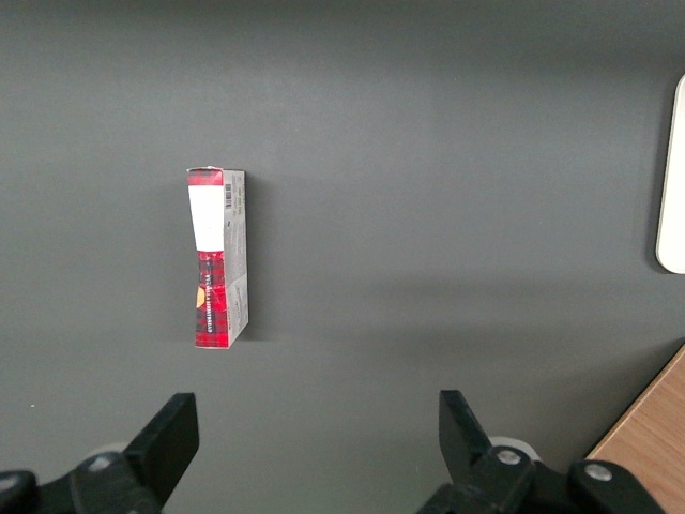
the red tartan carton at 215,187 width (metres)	0.055
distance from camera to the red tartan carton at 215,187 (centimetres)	42.2
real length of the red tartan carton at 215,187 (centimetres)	20.6
